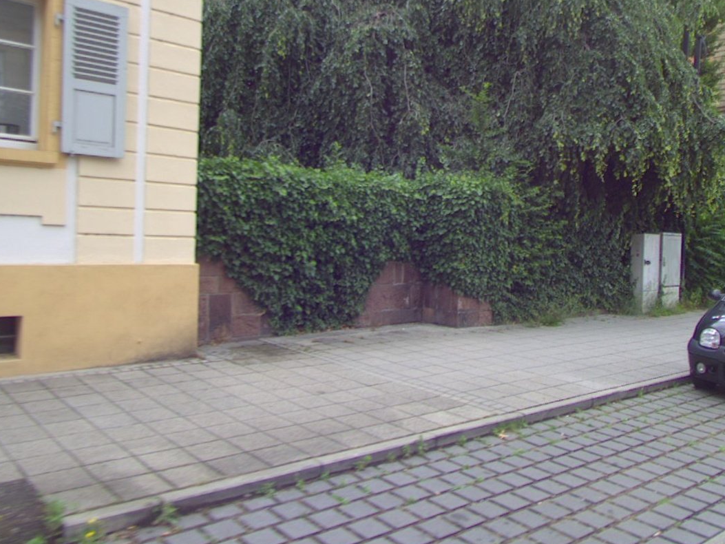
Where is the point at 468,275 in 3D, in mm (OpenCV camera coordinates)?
(1470, 50, 9514)

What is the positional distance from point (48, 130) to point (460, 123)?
6878 millimetres

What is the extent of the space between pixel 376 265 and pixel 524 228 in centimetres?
255

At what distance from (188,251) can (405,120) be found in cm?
470

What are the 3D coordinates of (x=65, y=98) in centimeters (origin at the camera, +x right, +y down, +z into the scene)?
(-259, -145, 589)

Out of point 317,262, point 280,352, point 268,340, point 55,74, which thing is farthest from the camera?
point 317,262

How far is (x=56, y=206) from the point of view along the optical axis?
5.96 metres

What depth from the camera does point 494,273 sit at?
9881mm

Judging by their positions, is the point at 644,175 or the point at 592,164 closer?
the point at 592,164

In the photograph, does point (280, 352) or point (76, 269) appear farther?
point (280, 352)

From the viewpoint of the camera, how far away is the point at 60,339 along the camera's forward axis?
602cm

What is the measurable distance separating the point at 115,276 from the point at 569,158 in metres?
7.04

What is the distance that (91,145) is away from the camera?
6.07 metres

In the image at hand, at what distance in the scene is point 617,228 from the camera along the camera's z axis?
12.2m

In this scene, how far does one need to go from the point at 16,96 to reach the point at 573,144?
7.71 m

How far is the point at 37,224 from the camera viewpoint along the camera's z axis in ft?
19.3

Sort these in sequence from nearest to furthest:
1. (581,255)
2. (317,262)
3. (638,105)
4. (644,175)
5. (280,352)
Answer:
(280,352) → (317,262) → (638,105) → (581,255) → (644,175)

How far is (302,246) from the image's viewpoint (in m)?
8.28

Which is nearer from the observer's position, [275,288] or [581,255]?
[275,288]

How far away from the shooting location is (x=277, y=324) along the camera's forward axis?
829cm

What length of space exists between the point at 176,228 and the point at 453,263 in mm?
4136

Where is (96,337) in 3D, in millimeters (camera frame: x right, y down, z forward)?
(-2424, 578, 6238)

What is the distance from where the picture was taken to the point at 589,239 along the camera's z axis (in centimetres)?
1159
